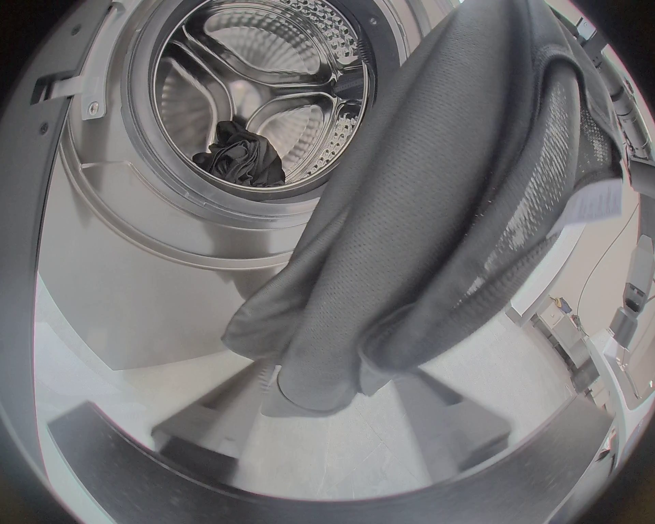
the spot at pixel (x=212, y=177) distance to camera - 19 cm
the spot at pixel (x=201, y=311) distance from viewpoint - 21 cm
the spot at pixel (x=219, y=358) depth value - 30 cm
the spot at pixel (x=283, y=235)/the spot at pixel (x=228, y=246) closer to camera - the spot at pixel (x=228, y=246)
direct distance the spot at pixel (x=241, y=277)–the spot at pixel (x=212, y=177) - 14 cm
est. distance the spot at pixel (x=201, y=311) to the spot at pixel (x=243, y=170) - 22 cm
